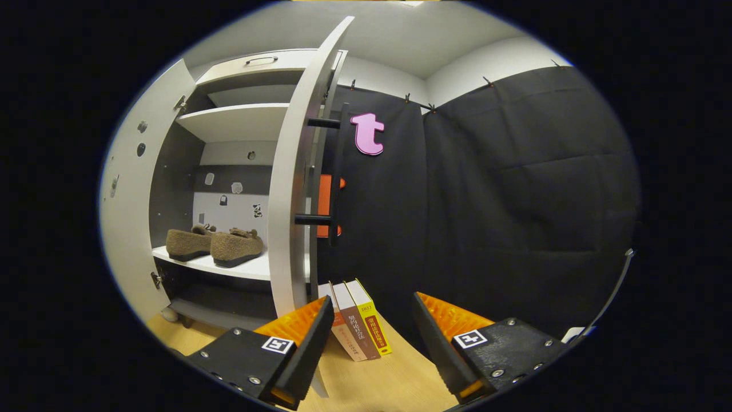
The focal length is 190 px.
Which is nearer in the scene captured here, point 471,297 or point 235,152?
point 235,152

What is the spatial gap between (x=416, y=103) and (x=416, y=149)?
48.1 cm

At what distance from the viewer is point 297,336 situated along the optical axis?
3.08 inches

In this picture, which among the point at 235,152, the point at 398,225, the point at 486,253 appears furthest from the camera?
the point at 398,225

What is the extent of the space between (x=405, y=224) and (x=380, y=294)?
435mm

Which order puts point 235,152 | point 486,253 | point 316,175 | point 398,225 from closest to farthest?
1. point 316,175
2. point 235,152
3. point 486,253
4. point 398,225

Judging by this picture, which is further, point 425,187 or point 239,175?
point 425,187

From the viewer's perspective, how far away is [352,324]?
1.252 ft

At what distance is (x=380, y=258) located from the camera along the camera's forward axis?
0.863 meters

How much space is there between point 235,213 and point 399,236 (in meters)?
0.744

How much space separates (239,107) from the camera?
326mm

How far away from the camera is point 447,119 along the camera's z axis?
949 millimetres

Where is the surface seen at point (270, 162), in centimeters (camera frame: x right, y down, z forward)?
(-35.3, -20.0, 58.4)

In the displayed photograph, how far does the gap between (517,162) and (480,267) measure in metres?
0.549

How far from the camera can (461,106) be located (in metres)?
0.845

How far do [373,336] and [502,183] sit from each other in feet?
2.662

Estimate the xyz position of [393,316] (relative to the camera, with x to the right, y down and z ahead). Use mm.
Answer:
(146, 670, 849)

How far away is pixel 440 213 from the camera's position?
946 mm

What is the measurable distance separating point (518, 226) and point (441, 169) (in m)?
0.581

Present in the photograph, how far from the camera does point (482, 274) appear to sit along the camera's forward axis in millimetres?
646

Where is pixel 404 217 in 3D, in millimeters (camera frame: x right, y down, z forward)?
(192, 40, 917)

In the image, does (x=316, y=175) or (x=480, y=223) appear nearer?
(x=316, y=175)

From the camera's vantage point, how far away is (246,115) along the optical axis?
373 millimetres
